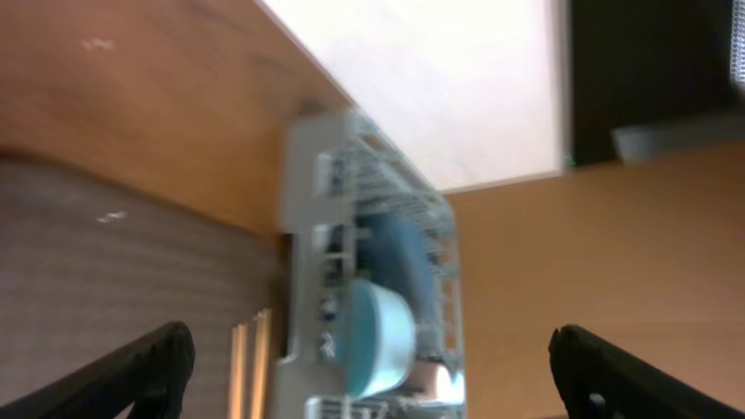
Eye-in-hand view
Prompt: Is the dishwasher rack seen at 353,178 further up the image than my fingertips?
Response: yes

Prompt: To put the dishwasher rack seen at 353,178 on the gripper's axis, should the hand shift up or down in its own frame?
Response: down

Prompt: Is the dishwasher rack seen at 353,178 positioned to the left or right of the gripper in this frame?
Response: left

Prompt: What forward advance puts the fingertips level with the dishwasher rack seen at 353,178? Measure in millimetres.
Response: 363 millimetres

